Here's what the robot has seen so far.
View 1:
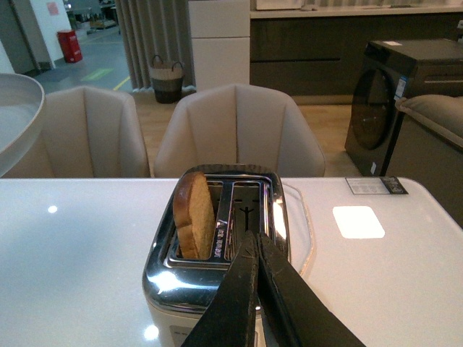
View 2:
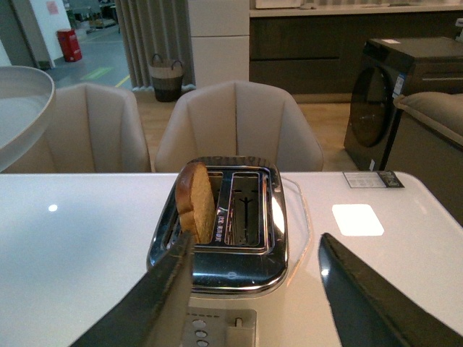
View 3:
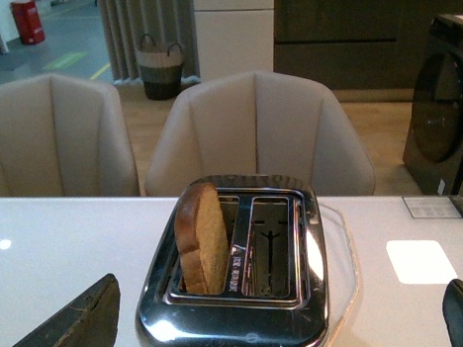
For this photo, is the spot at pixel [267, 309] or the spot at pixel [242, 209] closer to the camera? Should be the spot at pixel [267, 309].
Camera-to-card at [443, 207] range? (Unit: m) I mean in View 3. The depth is 0.719 m.
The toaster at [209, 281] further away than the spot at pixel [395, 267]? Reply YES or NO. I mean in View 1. NO
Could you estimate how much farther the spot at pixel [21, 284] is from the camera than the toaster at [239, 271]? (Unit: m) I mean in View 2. It's 0.220 m farther away.
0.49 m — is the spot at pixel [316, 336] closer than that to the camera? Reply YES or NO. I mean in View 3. YES
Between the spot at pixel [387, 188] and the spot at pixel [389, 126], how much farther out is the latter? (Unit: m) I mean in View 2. About 1.012 m further away.
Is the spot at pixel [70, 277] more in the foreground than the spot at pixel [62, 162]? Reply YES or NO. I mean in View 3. YES
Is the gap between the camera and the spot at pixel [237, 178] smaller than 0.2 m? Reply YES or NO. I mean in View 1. NO
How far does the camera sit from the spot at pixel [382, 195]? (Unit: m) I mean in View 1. Around 0.691 m.
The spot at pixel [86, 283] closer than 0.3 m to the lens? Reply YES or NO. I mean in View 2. NO
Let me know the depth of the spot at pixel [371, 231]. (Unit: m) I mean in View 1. It's about 0.591 m away.
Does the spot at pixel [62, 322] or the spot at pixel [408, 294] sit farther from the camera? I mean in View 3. It's the spot at pixel [408, 294].
